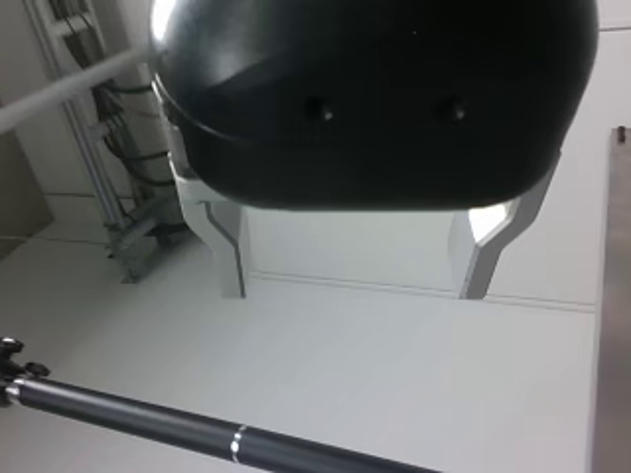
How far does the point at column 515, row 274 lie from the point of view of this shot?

1.62 m

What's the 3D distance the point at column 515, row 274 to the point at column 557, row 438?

0.51 m

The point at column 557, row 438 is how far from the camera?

1.22 m

